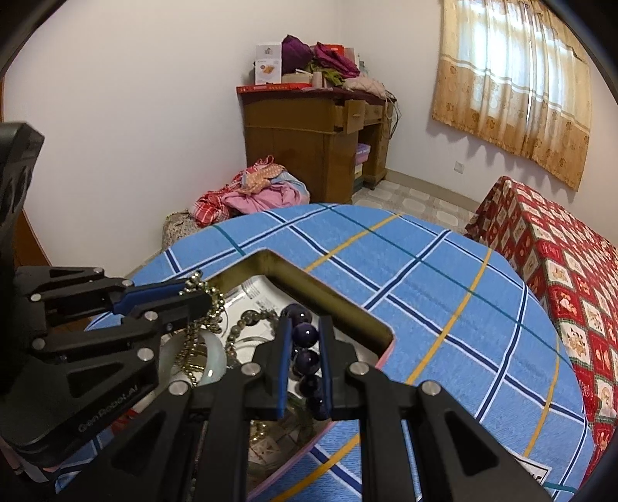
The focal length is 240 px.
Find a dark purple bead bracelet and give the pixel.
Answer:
[305, 334]

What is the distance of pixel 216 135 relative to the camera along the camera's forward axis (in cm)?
108.3

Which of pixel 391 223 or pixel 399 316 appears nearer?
pixel 399 316

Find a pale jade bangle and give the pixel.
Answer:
(214, 355)

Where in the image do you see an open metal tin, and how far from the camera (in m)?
(328, 293), 0.191 m

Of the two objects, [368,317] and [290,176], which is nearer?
[368,317]

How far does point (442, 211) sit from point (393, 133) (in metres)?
0.808

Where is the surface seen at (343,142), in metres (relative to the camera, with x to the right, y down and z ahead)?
(0.212, -0.612, 1.078)

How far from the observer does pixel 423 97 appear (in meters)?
1.396

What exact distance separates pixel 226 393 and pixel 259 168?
1161 millimetres

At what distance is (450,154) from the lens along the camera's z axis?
1.566 metres

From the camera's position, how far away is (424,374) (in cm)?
16.7

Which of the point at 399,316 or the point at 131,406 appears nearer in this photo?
the point at 131,406

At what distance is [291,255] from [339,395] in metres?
0.219

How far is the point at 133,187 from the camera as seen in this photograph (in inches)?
32.79

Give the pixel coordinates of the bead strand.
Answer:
(214,308)

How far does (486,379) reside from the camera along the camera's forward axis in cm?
14.9

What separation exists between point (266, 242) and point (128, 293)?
19.8 cm

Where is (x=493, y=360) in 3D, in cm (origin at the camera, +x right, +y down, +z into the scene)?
(18.9, 9.5, 16.0)

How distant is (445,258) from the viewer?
0.893 ft

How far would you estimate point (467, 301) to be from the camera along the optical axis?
218 mm
